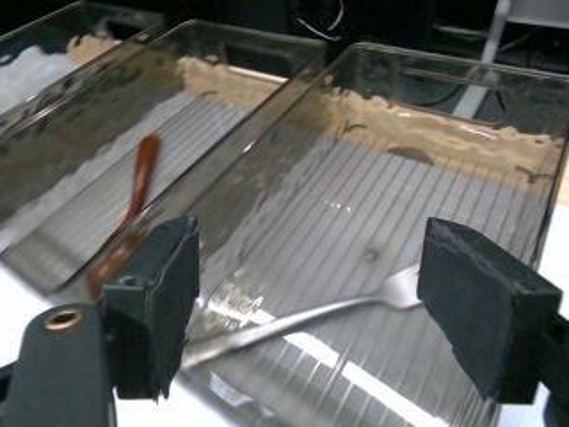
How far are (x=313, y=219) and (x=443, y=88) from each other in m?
1.524

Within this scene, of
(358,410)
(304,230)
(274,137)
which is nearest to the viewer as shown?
(358,410)

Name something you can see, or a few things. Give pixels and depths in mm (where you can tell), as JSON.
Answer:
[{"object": "silver metal fork", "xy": [322, 312], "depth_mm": 233}, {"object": "reddish-brown wooden spoon", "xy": [136, 205]}]

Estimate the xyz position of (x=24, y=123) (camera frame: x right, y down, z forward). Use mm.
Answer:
(-206, -71, 297)

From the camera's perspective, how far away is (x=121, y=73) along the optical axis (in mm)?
325

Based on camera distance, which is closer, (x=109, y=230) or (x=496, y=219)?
(x=496, y=219)

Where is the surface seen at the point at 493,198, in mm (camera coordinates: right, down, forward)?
(150, -11, 282)

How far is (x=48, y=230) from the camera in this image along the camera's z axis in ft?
1.000

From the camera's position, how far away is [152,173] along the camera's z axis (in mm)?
336

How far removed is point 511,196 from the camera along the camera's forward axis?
0.923 ft

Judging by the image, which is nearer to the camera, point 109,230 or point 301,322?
point 301,322

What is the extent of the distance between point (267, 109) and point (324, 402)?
18.1cm

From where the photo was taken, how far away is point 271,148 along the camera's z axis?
252mm

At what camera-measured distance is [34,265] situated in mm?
281

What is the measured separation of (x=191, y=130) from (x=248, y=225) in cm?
15.5

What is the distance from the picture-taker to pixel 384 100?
31.9 cm

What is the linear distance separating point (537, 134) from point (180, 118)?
308 millimetres

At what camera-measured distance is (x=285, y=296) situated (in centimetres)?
24.4
